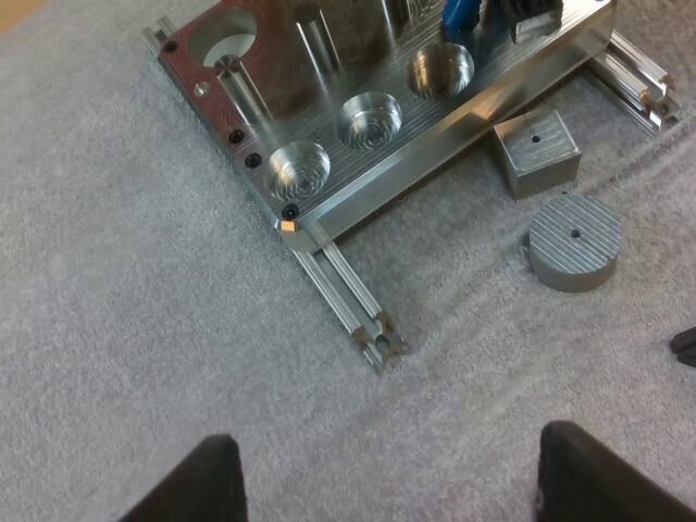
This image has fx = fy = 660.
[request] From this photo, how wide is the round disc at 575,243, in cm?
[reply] 5.0cm, roughly.
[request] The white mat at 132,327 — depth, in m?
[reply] Roughly 0.442m.
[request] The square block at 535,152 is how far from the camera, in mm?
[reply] Depth: 395mm.
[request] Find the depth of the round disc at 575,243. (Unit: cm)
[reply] Depth: 36.9cm.
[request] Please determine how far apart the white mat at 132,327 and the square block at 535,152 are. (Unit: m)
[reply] approx 0.281m
